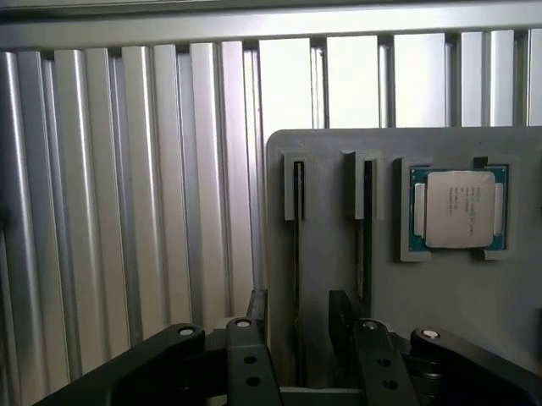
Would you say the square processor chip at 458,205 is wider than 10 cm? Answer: no
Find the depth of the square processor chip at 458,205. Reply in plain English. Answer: The camera is 17.9 cm from the square processor chip at 458,205.
